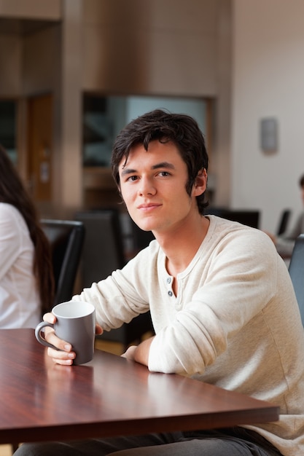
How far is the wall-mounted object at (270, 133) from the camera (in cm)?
709.8
